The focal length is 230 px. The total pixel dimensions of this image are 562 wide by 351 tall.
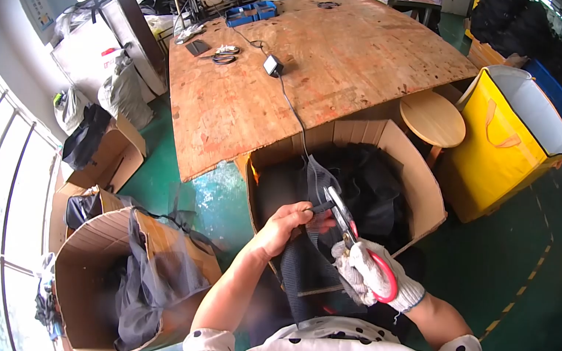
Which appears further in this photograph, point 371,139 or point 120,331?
point 371,139

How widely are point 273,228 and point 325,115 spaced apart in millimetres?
344

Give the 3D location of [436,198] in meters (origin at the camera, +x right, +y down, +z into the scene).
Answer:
(0.461, 0.065, 0.556)

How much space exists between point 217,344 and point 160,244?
1.587 ft

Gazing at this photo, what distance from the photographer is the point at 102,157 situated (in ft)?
5.002

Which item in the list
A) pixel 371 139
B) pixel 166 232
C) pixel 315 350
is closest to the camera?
pixel 315 350

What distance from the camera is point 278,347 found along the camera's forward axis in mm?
244

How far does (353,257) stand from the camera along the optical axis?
0.285 meters

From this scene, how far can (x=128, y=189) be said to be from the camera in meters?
1.506

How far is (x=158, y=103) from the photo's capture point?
1932 mm

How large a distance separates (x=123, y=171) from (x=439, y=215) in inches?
82.56

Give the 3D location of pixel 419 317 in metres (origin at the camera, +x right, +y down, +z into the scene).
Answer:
(0.220, 0.224, 0.257)

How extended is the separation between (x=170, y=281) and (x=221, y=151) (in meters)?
0.355

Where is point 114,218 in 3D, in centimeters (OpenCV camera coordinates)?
(-60.1, 14.7, 64.2)

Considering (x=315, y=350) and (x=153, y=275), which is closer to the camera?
(x=315, y=350)

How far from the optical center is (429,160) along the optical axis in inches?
28.47

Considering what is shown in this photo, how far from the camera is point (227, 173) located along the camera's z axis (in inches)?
55.11

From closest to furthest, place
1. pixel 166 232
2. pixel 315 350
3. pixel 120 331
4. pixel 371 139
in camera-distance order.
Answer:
pixel 315 350 < pixel 120 331 < pixel 166 232 < pixel 371 139

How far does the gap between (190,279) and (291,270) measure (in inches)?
10.51

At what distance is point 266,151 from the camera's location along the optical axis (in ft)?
2.506

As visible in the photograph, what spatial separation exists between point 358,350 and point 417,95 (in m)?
0.873

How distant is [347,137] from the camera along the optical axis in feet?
2.635
